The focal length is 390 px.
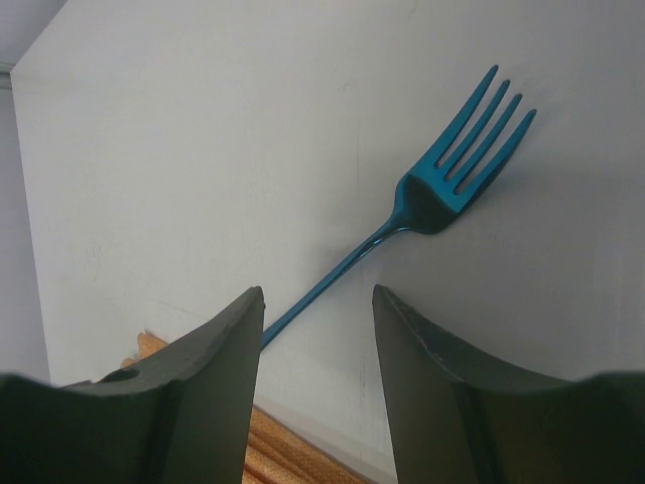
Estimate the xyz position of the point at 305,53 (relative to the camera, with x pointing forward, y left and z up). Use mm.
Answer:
(166, 7, 82)

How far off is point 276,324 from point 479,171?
4.81 inches

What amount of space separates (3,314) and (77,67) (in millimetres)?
437

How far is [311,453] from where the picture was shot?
0.615ft

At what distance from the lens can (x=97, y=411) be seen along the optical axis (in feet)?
0.15

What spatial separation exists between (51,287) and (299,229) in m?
0.50

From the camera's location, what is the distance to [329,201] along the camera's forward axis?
16.6cm

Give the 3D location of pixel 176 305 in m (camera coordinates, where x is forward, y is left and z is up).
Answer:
(0.274, 0.102, -0.040)

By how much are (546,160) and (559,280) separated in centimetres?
3.4

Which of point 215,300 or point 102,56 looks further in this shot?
point 102,56

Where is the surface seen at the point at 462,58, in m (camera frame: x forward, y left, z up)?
(0.121, -0.043, 0.059)

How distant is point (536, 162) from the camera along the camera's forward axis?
0.362 feet

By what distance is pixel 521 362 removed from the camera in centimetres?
11.9

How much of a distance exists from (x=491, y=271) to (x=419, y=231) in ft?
0.09

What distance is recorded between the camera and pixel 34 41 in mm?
440

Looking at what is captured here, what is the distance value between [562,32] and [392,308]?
88 mm

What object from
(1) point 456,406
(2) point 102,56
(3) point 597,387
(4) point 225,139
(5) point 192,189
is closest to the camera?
(3) point 597,387

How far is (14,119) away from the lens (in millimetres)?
577

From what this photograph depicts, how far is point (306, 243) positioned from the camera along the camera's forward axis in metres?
0.18

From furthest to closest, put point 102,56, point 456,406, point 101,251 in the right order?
point 101,251 > point 102,56 > point 456,406

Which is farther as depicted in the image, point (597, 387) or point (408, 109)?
point (408, 109)

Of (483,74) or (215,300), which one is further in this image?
(215,300)

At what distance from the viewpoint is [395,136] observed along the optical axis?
141mm
